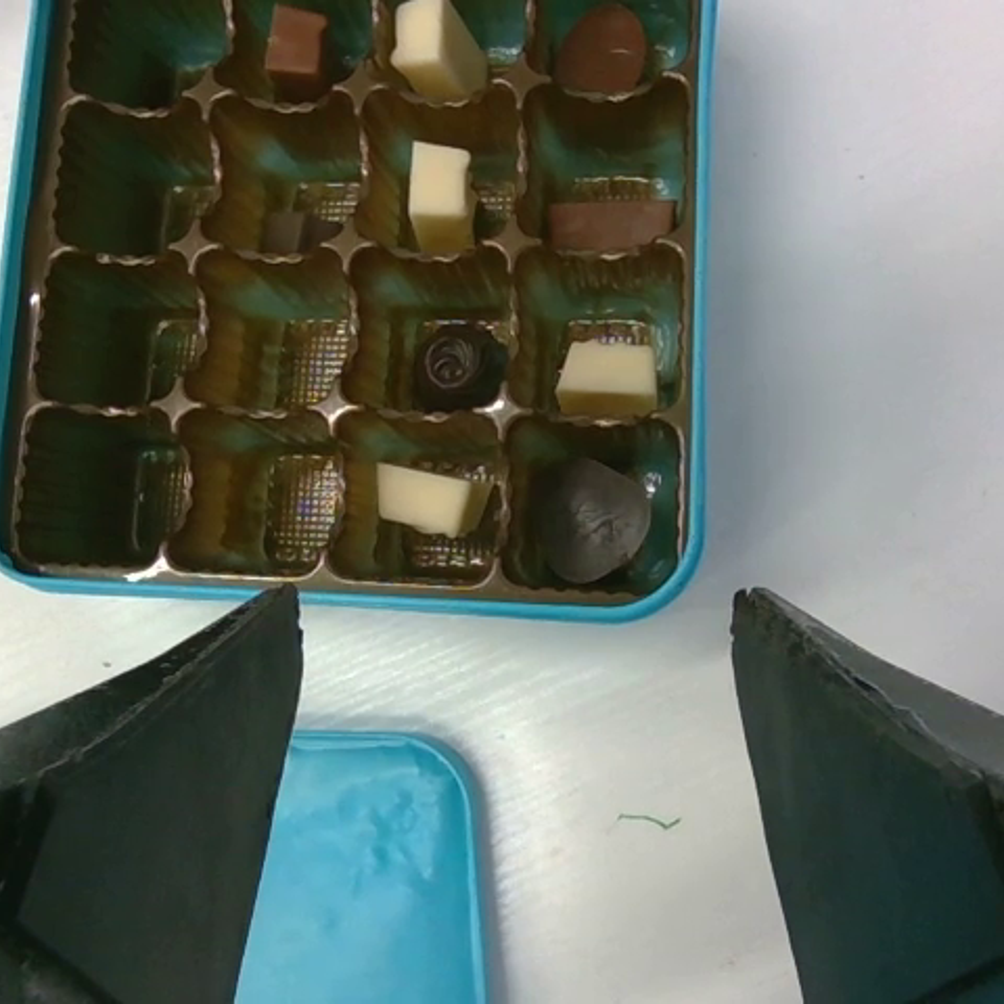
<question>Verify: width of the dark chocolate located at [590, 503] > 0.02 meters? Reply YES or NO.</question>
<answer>YES.</answer>
